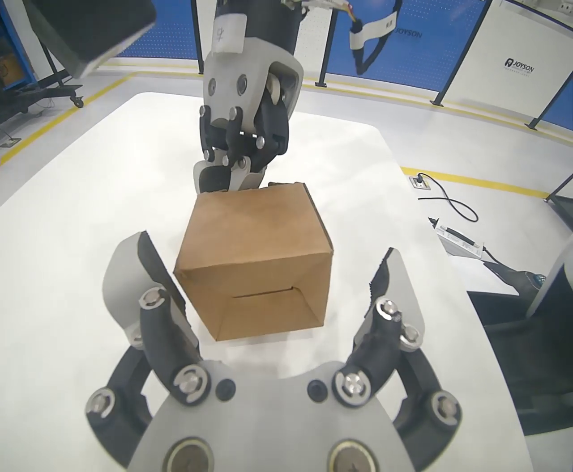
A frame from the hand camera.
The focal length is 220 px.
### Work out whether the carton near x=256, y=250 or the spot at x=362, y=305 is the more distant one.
Probably the spot at x=362, y=305.

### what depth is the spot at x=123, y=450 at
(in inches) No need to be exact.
Roughly 2 in.

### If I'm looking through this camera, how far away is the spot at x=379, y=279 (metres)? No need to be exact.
0.10 m, roughly.

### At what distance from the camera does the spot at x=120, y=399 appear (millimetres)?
I'd say 65 mm.

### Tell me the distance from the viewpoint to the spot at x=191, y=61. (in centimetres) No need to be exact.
245 cm or so.

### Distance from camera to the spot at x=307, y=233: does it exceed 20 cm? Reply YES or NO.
NO

